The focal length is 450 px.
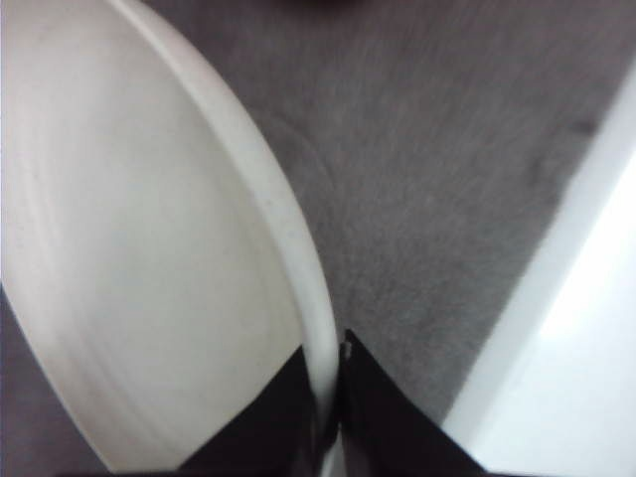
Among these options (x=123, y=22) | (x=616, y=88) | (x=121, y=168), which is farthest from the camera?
(x=616, y=88)

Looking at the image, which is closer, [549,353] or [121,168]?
[121,168]

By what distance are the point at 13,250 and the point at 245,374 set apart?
13.6 centimetres

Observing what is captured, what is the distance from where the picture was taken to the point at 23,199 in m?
0.200

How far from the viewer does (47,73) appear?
0.515ft

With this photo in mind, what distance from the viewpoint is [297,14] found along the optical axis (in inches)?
8.81

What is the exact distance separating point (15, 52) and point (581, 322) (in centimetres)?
25.6

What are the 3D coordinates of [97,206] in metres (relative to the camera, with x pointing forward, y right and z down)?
(0.176, -0.090, -0.012)

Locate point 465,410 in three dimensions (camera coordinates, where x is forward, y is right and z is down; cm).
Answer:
(22.4, 6.6, 8.6)

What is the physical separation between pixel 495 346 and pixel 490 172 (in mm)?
84

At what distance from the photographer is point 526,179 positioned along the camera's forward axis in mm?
212

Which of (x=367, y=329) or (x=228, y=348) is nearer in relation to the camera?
(x=228, y=348)

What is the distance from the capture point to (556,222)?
8.32 inches

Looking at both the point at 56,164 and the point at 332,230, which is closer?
the point at 56,164

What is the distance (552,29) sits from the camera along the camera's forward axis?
0.681 ft

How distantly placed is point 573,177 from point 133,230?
0.626ft

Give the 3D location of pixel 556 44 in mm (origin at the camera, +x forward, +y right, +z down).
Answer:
(207, 103, -88)

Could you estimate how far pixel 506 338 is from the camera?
0.715 ft

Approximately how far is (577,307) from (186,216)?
17.9 centimetres

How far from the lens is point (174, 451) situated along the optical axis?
19.5 centimetres

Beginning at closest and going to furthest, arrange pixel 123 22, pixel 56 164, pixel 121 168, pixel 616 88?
pixel 123 22 → pixel 121 168 → pixel 56 164 → pixel 616 88

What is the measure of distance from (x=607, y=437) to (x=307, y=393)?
19.2cm

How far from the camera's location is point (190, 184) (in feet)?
0.461
